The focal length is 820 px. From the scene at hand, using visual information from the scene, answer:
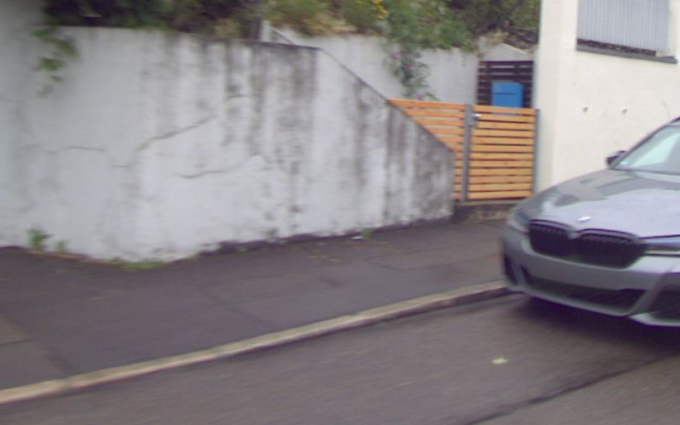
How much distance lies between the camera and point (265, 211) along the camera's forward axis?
7877 millimetres

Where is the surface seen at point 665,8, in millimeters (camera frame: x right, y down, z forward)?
(4835, -2898, 11804)

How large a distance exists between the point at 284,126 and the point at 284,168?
392 mm

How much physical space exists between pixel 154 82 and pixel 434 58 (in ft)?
15.2

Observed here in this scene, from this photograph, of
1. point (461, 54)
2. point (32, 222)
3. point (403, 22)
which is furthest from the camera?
point (461, 54)

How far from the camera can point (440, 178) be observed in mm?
9177

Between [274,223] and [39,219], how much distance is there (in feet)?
6.91

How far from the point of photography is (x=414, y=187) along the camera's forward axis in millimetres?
8967

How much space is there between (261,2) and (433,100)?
2690 mm

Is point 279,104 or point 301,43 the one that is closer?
point 279,104

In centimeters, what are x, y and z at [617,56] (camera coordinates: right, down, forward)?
(377, -203, 1089)

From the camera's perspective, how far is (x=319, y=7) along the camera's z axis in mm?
9483

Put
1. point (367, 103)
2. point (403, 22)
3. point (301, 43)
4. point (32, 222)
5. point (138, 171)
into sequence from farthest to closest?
1. point (403, 22)
2. point (301, 43)
3. point (367, 103)
4. point (32, 222)
5. point (138, 171)

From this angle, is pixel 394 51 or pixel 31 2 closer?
pixel 31 2

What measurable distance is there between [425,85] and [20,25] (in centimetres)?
508

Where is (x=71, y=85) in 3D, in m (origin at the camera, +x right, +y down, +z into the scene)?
(-2.38, -1.09, 7.35)

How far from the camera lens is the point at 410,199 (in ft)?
29.4

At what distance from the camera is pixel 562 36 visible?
10.1 m

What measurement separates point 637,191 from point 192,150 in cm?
378

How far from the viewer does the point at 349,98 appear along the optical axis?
8.35 m

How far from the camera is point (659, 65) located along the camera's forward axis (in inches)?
460

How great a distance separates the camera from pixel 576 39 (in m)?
10.2
